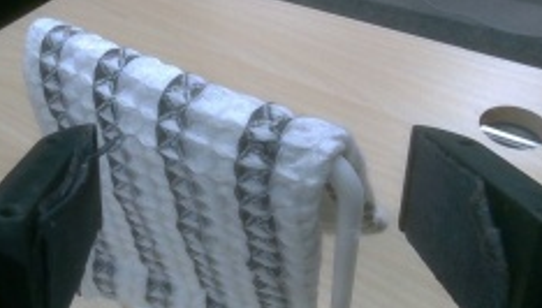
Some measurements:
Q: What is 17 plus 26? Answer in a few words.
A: It is 43
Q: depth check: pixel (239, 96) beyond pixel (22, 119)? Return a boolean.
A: False
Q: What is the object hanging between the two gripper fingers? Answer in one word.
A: Towel
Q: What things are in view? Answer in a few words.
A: Striped cloth, white rack, table, gripper fingers
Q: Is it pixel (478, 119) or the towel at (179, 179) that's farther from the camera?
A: Of the two, pixel (478, 119) and the towel at (179, 179), the farther is pixel (478, 119).
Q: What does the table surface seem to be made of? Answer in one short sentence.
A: It seems to be made of light wood or a wood-look laminate.
